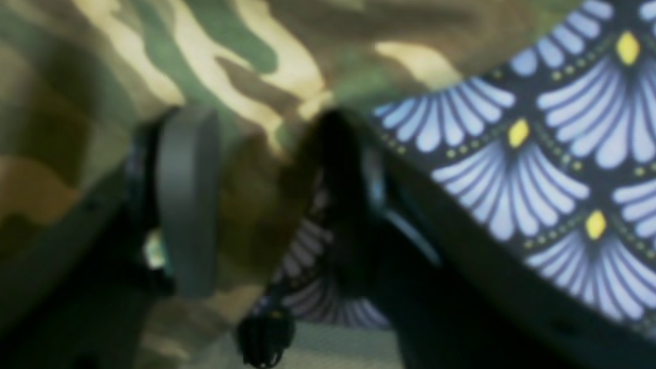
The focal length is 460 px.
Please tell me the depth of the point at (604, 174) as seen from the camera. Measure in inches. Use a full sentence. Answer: The camera's distance to the point at (604, 174) comes out to 4.1 inches.
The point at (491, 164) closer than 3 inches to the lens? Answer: No
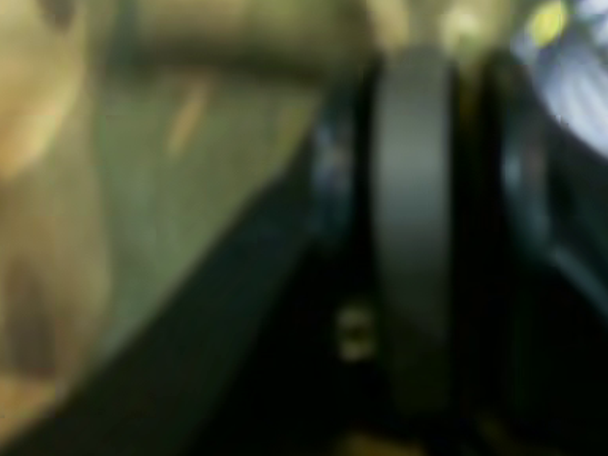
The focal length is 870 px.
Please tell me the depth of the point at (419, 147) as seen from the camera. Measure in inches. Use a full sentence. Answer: The camera's distance to the point at (419, 147) comes out to 3.6 inches.
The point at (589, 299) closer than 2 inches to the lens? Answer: No
